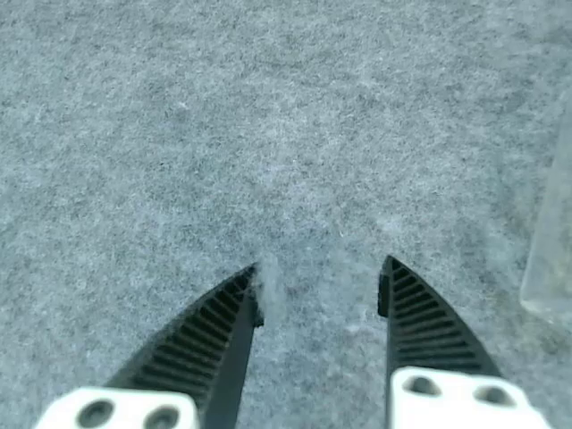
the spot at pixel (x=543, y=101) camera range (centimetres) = 16
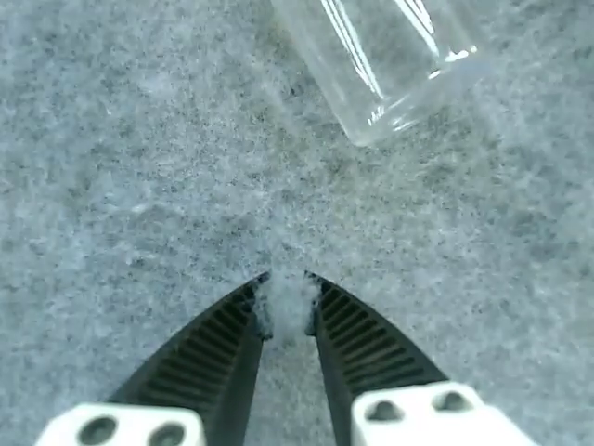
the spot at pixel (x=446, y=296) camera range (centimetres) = 13
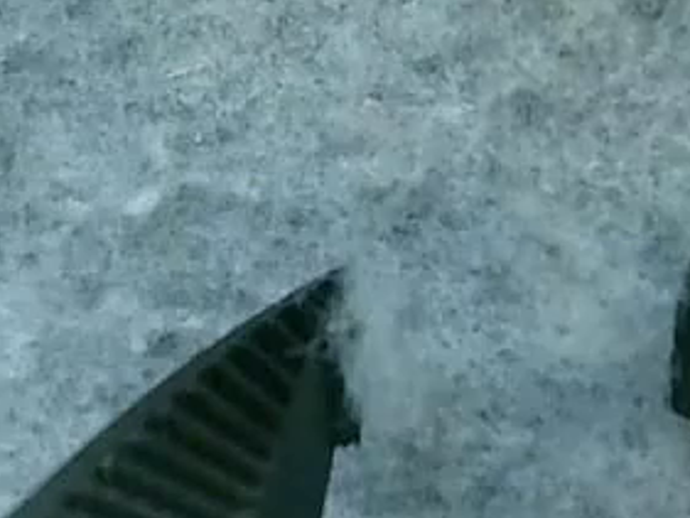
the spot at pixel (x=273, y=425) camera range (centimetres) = 11
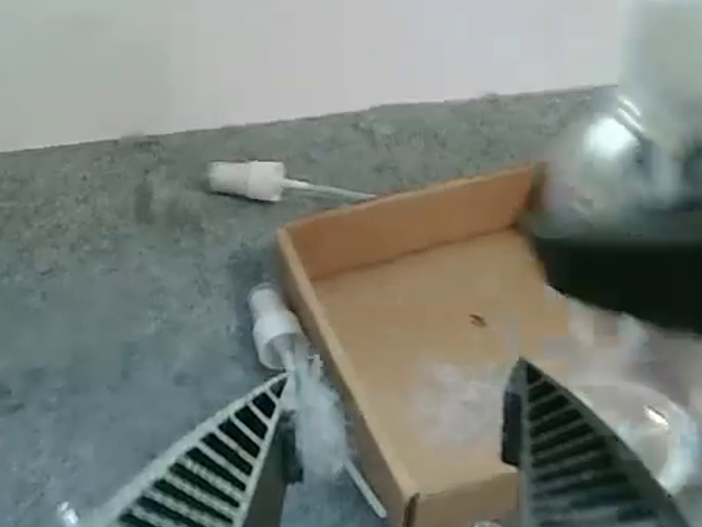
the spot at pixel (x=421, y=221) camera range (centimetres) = 36
